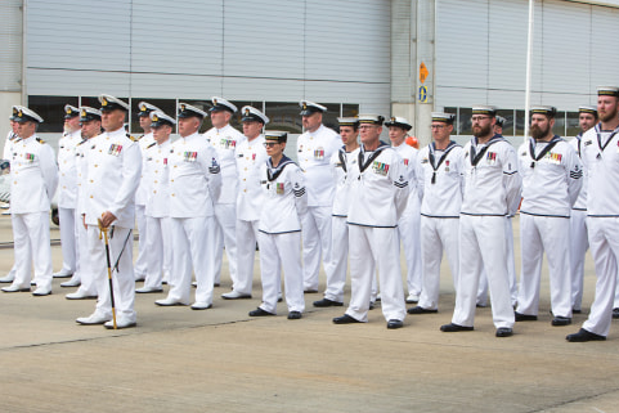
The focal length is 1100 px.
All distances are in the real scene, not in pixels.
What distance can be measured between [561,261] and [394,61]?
89.5 feet

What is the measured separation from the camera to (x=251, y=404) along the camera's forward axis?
23.6ft

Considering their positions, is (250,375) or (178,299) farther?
(178,299)

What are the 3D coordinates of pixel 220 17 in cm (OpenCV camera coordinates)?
(-267, -568, 3324)

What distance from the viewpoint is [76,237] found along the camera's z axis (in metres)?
14.5

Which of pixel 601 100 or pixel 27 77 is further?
pixel 27 77

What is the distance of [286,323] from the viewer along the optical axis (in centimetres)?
1100

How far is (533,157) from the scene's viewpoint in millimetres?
11323

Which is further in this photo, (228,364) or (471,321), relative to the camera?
(471,321)

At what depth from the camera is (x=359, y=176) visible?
437 inches

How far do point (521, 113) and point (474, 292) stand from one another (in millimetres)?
32923

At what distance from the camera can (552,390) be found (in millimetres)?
7614

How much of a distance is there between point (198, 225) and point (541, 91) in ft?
107

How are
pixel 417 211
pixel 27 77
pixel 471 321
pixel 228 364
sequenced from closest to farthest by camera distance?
1. pixel 228 364
2. pixel 471 321
3. pixel 417 211
4. pixel 27 77

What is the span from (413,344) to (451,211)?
98.0 inches

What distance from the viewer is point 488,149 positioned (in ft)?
34.6

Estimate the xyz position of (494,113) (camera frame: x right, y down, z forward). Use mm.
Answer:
(1829, -914, 10846)

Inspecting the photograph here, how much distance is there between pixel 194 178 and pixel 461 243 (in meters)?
3.30

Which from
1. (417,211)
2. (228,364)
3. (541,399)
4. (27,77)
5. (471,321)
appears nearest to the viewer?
(541,399)

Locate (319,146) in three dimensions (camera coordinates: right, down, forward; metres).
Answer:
(0.13, -0.74, 13.49)

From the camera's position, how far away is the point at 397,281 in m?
10.9

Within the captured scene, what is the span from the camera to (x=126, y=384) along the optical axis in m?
7.87

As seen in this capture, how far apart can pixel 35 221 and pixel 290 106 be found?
75.1ft
